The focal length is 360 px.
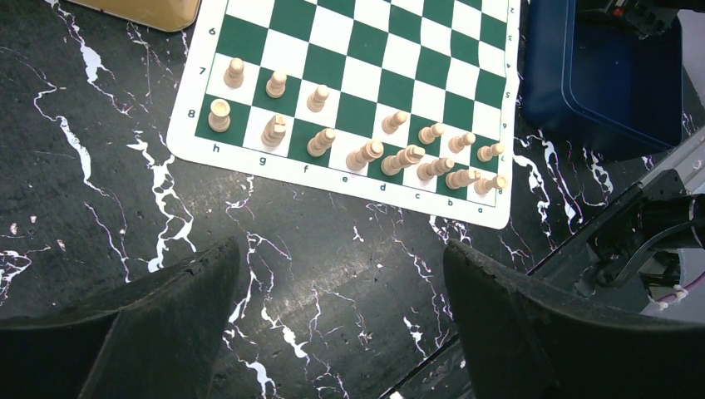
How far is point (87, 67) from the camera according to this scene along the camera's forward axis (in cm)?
26.1

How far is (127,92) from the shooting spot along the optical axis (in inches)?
10.56

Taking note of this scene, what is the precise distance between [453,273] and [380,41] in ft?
0.927

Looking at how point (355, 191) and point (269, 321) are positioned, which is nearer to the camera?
point (269, 321)

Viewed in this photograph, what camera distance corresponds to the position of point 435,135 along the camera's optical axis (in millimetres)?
337

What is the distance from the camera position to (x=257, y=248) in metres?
0.287

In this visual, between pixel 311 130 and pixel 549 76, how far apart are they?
0.266 m

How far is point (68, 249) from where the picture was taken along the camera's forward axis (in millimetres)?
244

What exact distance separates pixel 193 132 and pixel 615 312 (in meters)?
0.281

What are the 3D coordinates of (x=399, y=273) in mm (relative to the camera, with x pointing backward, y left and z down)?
(-329, -49, 65)

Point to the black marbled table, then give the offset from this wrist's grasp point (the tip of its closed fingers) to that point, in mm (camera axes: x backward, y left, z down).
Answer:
[332,324], offset (-152, 9, 84)

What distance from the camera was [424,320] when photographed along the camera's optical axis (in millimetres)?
331

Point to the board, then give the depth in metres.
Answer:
[412,56], 0.360 metres

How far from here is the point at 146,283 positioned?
0.310 ft

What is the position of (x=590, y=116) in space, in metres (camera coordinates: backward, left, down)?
(-0.364, -0.251, -0.088)

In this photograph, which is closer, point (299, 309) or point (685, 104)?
point (299, 309)

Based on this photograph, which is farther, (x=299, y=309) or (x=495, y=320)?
(x=299, y=309)

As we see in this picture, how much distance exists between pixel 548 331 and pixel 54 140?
1.016 feet

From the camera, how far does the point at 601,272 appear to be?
0.415 m
